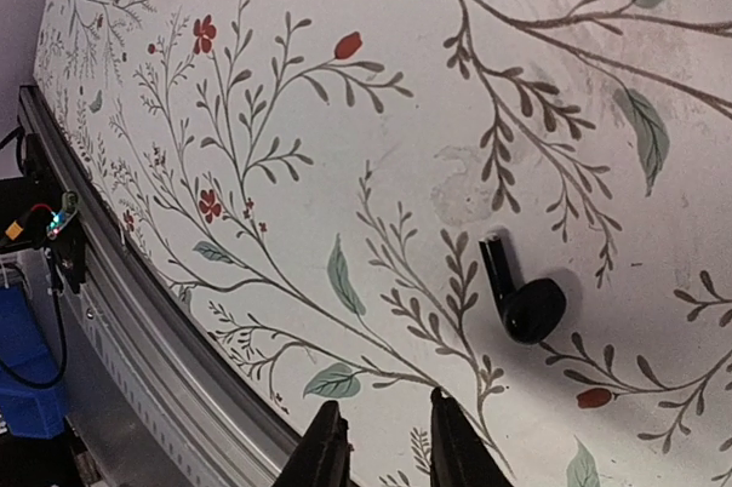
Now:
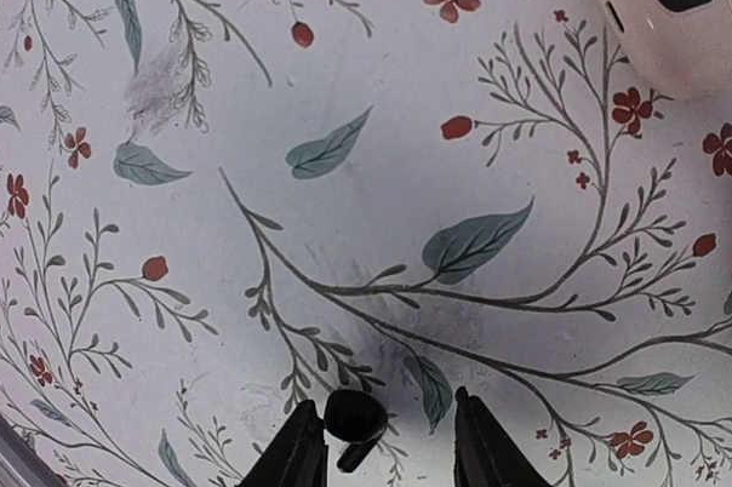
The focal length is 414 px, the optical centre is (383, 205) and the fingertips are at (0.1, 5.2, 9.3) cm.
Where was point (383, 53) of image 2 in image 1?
out of view
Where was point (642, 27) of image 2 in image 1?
out of view
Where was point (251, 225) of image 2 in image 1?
out of view
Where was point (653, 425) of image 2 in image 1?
out of view
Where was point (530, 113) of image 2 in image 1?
out of view
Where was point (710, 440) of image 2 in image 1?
out of view
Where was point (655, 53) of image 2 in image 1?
out of view
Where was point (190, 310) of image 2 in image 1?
[384, 77]
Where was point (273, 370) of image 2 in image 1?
[471, 125]
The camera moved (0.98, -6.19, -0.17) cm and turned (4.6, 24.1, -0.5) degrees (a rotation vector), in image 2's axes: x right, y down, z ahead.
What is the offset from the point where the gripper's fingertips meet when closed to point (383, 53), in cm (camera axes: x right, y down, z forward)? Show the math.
In image 1: out of view, so can't triangulate
Depth by eye: about 10.4 cm
Right of the camera: about 0.0 cm
Down from the camera: about -4.0 cm
Offset = (right, down, depth) - fingertips = (0.0, -4.0, 10.4) - (0.1, 5.2, 9.3) = (-0.1, -9.2, 1.1) cm
Is that point where the fingertips would close? no
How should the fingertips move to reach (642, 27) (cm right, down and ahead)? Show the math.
In image 1: out of view, so can't triangulate
Depth by eye: about 7.8 cm
Right of the camera: about 6.1 cm
Down from the camera: about -4.2 cm
Offset = (right, down, depth) - fingertips = (6.1, -4.2, 7.8) - (0.1, 5.2, 9.3) = (6.0, -9.4, -1.5) cm
Is that point where the fingertips would close? no
